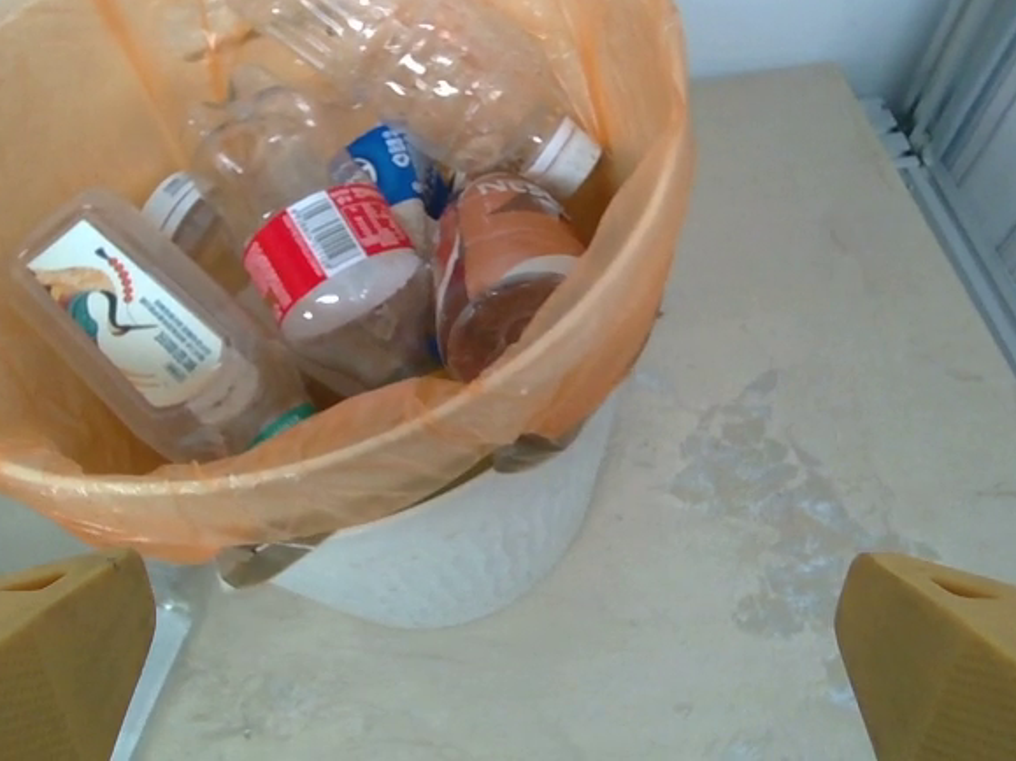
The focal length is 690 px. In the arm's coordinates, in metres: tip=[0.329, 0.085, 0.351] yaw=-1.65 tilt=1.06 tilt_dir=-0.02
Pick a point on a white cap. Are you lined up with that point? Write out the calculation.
White cap: pixel (569, 156)
Where the gripper would land if lowered vertically: (566, 743)
Offset right in the image ≈ 0.020 m
Offset up in the image ≈ 0.201 m
Image right, in the arm's axes = (cos(yaw), sin(yaw)) = (cos(-1.65), sin(-1.65)) = (-0.079, -0.997)
Image up, in the arm's axes = (-sin(yaw), cos(yaw)) = (0.997, -0.079)
Move = offset right * image right + offset up * image up = 0.020 * (-0.079, -0.997) + 0.201 * (0.997, -0.079) = (0.199, -0.036) m
Target = tip + move = (0.329, 0.085) + (0.199, -0.036) = (0.528, 0.049) m
Distance to move = sqrt(0.199^2 + (-0.036)^2) = 0.202 m
Lined up (within 0.02 m)? 0.202 >= 0.02, so no
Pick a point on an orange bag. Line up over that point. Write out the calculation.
Orange bag: pixel (65, 90)
Where the gripper would land if lowered vertically: (566, 743)
Offset right in the image ≈ -0.185 m
Offset up in the image ≈ 0.217 m
Image right, in the arm's axes = (cos(yaw), sin(yaw)) = (cos(-1.65), sin(-1.65)) = (-0.079, -0.997)
Image up, in the arm's axes = (-sin(yaw), cos(yaw)) = (0.997, -0.079)
Move = offset right * image right + offset up * image up = -0.185 * (-0.079, -0.997) + 0.217 * (0.997, -0.079) = (0.231, 0.167) m
Target = tip + move = (0.329, 0.085) + (0.231, 0.167) = (0.560, 0.252) m
Distance to move = sqrt(0.231^2 + 0.167^2) = 0.285 m
Lined up before moving (within 0.02 m)? 0.285 >= 0.02, so no
